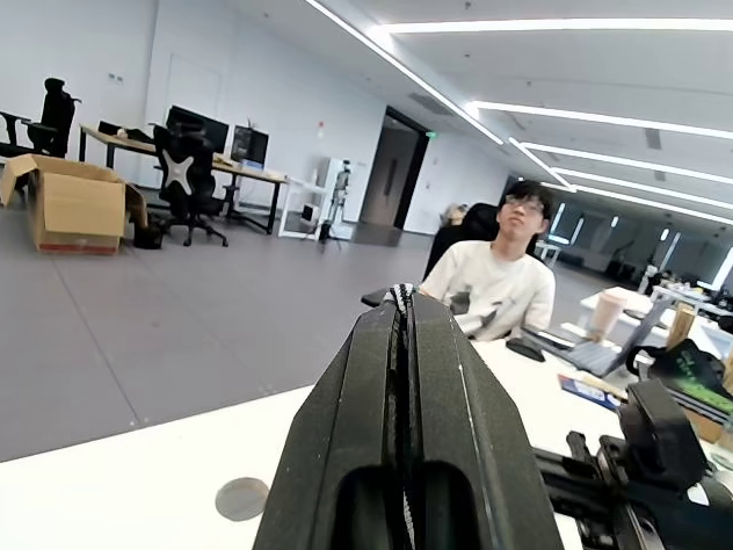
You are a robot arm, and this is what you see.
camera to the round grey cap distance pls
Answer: About 0.338 m.
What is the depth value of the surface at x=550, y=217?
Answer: About 1.054 m.
